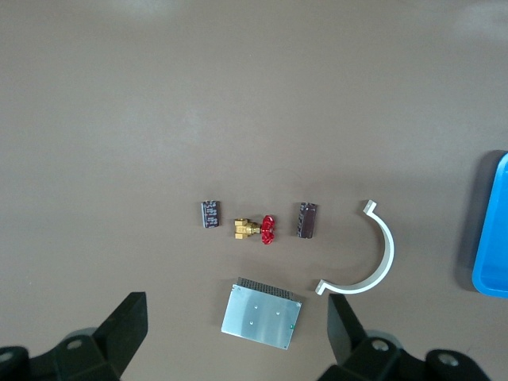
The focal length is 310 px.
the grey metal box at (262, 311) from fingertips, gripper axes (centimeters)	2 to the right, 19 down, 38 forward
